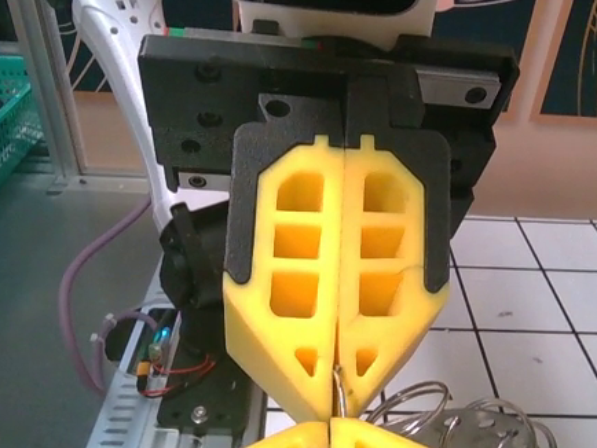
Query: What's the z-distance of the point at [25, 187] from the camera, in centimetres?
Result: Close to 72.4 cm.
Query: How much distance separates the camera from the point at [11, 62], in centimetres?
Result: Roughly 82.7 cm.
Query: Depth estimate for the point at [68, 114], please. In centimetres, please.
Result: It's about 70.8 cm away.
